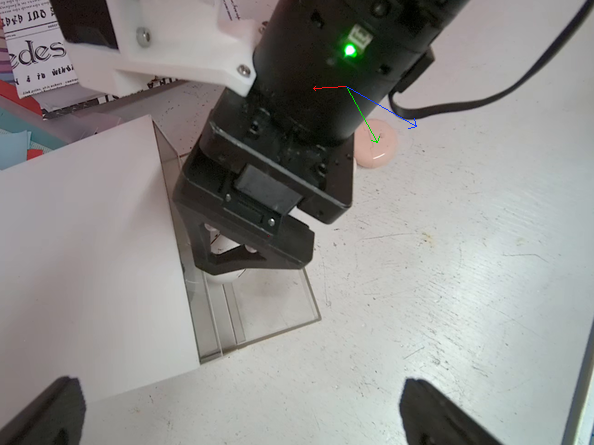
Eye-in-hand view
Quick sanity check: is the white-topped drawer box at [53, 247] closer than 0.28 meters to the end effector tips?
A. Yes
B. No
A. Yes

